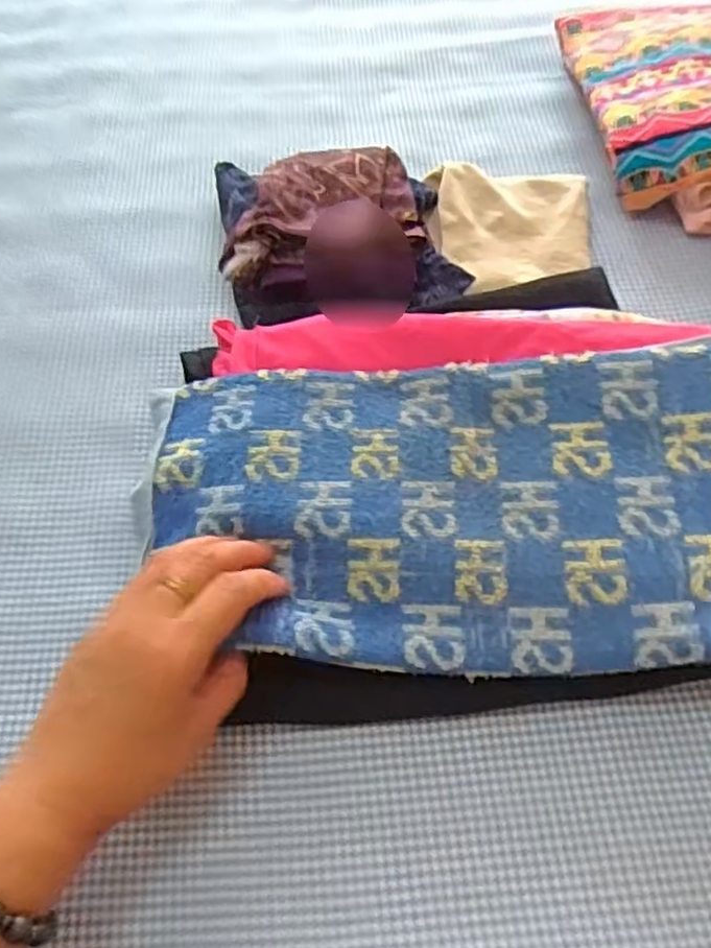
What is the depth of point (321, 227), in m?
0.518
